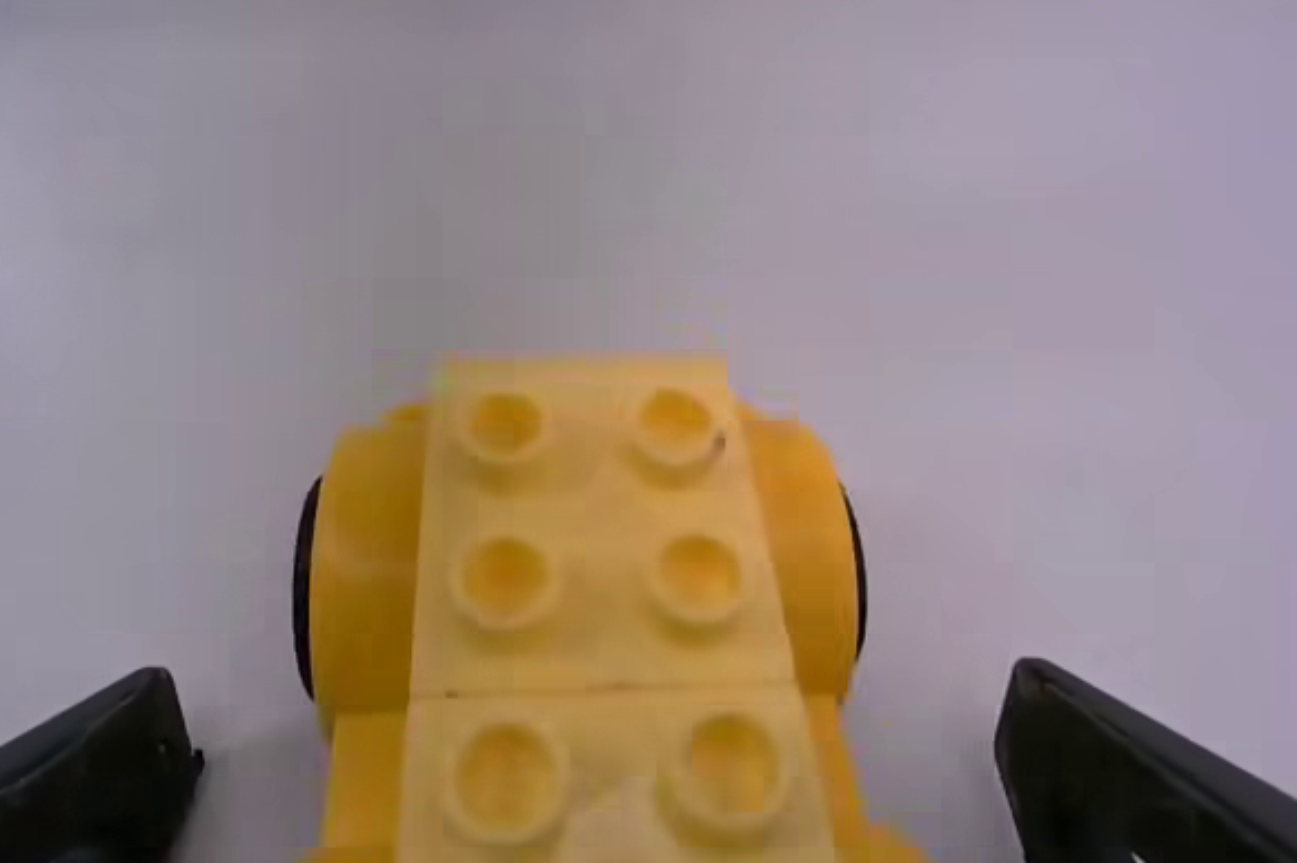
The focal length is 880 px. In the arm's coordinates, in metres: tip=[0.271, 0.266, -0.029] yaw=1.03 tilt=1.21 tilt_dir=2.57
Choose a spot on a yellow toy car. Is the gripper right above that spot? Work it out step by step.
Yellow toy car: at (599, 630)
Going straight down, the gripper lands at: (594, 714)
Gap right in the image ~ -0.001 m
Gap up in the image ~ -0.005 m, ignoring height (the point only appears above the landing spot because of the viewpoint)
Image right, in the arm's axes = (cos(yaw), sin(yaw)) = (cos(1.03), sin(1.03)) = (0.515, 0.857)
Image up, in the arm's axes = (-sin(yaw), cos(yaw)) = (-0.857, 0.515)
Move = gap right * image right + gap up * image up = -0.001 * (0.515, 0.857) + (-0.005) * (-0.857, 0.515) = (0.004, -0.003) m
Goal = tip + move = (0.271, 0.266) + (0.004, -0.003) = (0.275, 0.263) m
Distance to move = sqrt(0.004**2 + (-0.003)**2) = 0.005 m
Lined up (within 0.02 m)? 0.005 < 0.02, so yes
